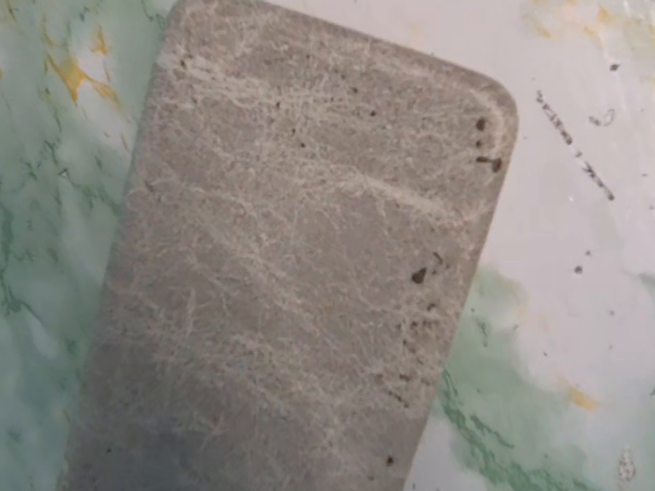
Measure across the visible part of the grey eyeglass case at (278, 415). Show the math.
Real span ~ 6.5 cm
Edges: (87, 365), (415, 451)
Apparent span = sqrt((415 - 87)**2 + (451 - 365)**2) = 339 px
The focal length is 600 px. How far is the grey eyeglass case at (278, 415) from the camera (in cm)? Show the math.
Depth = focal length * real span / apparent span = 600 * 6.5 / 339 = 11.5 cm
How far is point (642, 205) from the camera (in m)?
0.14
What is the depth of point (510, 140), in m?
0.10
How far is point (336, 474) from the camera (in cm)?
11.4
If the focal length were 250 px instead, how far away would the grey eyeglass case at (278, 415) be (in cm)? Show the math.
Depth = focal length * real span / apparent span = 250 * 6.5 / 339 = 4.8 cm
